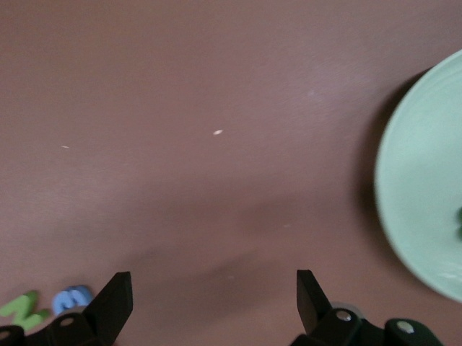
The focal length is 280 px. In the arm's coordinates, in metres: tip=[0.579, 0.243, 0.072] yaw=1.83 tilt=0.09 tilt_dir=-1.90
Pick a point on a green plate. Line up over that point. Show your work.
Green plate: at (419, 160)
Where the gripper would land: (226, 238)
Offset right in the image ≈ 0.156 m
Offset up in the image ≈ 0.065 m
Image right, in the arm's axes = (cos(yaw), sin(yaw)) = (cos(1.83), sin(1.83)) = (-0.256, 0.967)
Image up, in the arm's axes = (-sin(yaw), cos(yaw)) = (-0.967, -0.256)
Move = offset right · image right + offset up · image up = 0.156 · (-0.256, 0.967) + 0.065 · (-0.967, -0.256) = (-0.103, 0.134) m
New position = tip + move = (0.579, 0.243) + (-0.103, 0.134) = (0.476, 0.377) m
Length of the move = √((-0.103)² + 0.134²) = 0.169 m
Lined up to begin with (within 0.02 m)? 0.169 ≥ 0.02, so no
